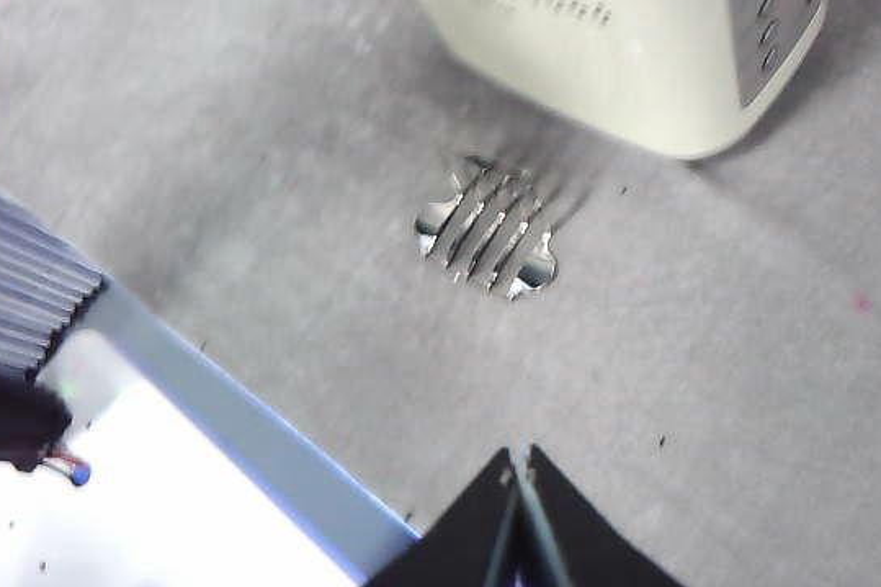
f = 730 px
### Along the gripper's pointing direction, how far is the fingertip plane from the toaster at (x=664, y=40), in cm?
I'd say 26.7cm.

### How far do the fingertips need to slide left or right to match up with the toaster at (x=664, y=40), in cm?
6.7cm right.

